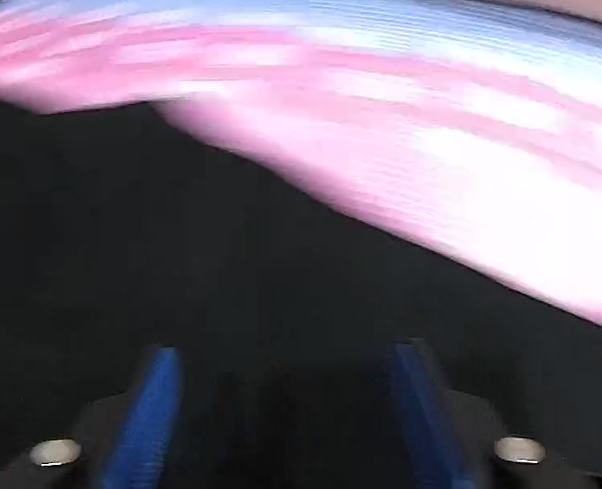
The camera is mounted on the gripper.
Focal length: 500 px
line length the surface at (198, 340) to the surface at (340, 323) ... 58 mm
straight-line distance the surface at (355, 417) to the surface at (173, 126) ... 196 mm
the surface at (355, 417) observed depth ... 173 mm
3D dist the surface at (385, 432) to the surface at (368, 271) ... 72 mm
